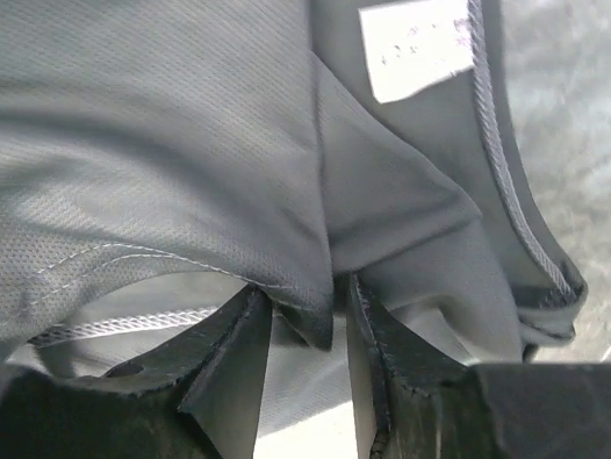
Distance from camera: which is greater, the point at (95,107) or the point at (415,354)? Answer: The point at (95,107).
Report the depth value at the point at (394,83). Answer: Approx. 139 millimetres.
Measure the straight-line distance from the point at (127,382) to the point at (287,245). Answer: Approx. 94 millimetres.
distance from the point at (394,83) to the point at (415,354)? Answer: Approx. 88 millimetres.
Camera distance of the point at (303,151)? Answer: Approx. 143 millimetres.
